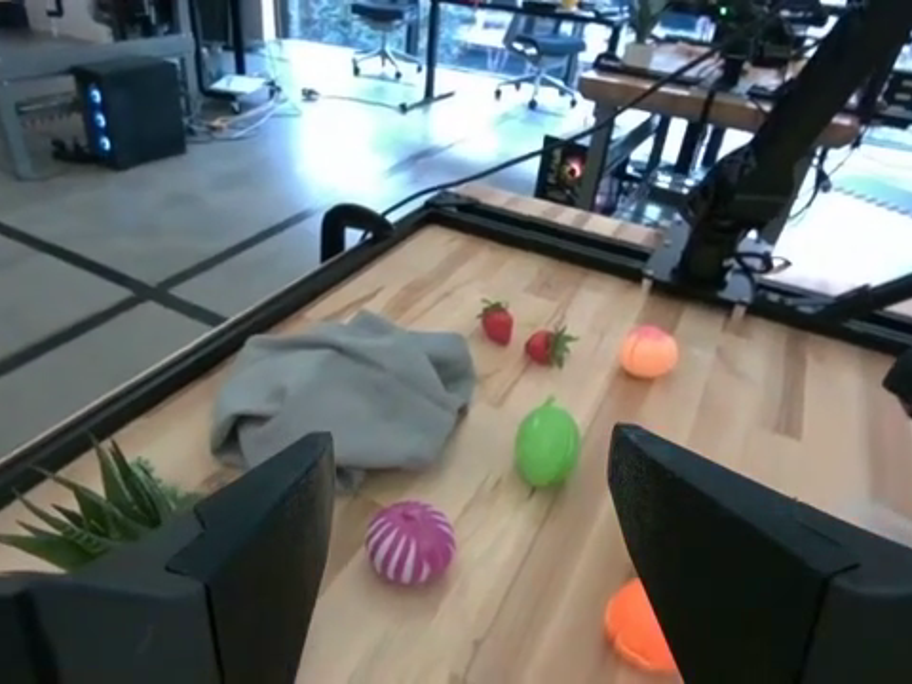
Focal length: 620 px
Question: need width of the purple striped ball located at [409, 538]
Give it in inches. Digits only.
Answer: 2.2

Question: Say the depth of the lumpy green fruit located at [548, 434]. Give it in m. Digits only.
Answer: 0.460

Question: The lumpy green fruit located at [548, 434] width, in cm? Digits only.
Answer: 5.8

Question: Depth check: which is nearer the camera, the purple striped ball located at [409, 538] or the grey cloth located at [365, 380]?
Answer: purple striped ball

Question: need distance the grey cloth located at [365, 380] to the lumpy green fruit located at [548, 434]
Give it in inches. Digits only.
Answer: 5.7

